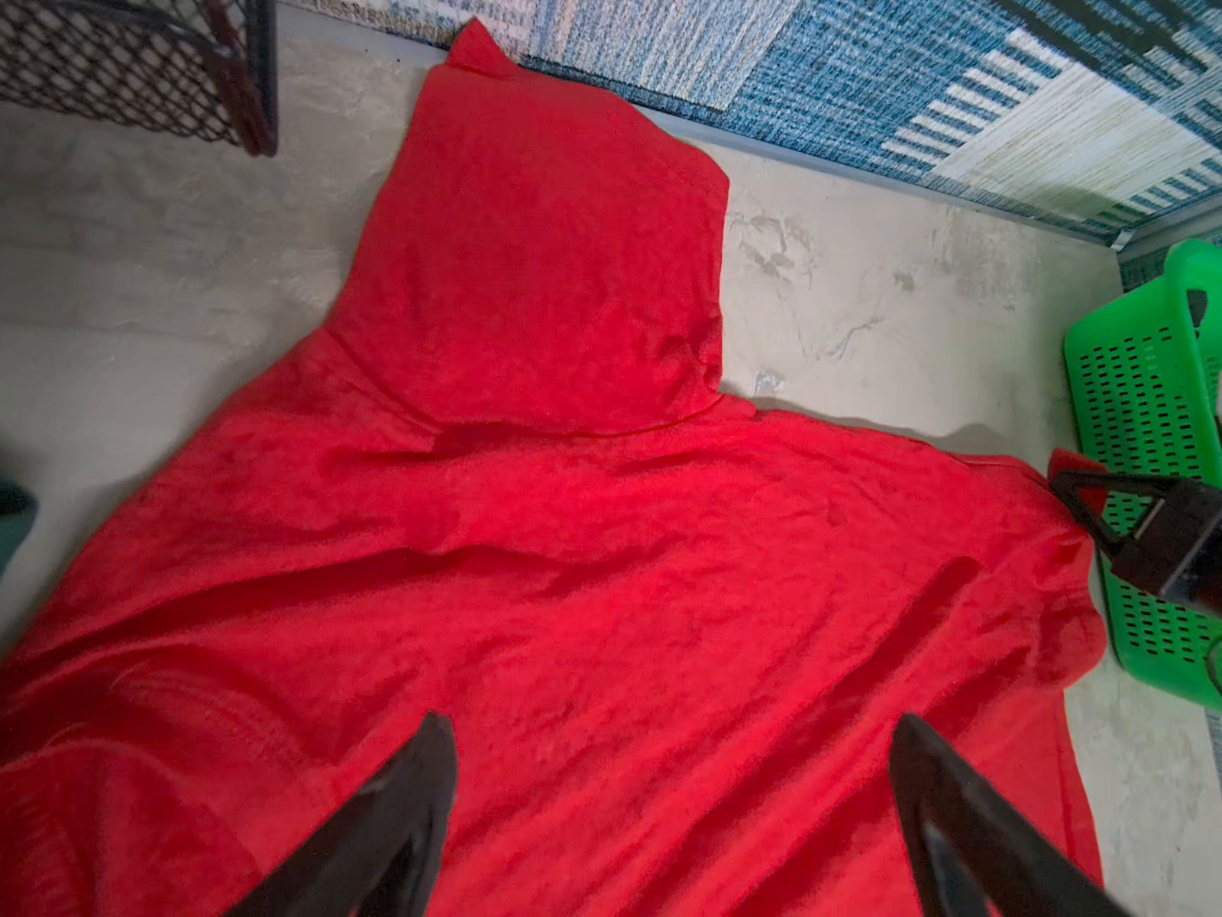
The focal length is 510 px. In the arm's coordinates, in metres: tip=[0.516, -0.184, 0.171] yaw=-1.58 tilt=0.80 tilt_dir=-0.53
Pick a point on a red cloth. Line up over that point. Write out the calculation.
Red cloth: pixel (484, 520)
Spot straight below the gripper: (516, 636)
Offset right in the picture ≈ -0.015 m
Offset up in the picture ≈ 0.047 m
Picture right, in the arm's axes = (cos(yaw), sin(yaw)) = (cos(-1.58), sin(-1.58)) = (-0.009, -1.000)
Picture up, in the arm's axes = (-sin(yaw), cos(yaw)) = (1.000, -0.009)
Move = offset right * picture right + offset up * picture up = -0.015 * (-0.009, -1.000) + 0.047 * (1.000, -0.009) = (0.047, 0.015) m
New position = tip + move = (0.516, -0.184) + (0.047, 0.015) = (0.563, -0.169) m
Length of the move = sqrt(0.047^2 + 0.015^2) = 0.049 m
Lined up already (within 0.02 m)? 0.049 >= 0.02, so no
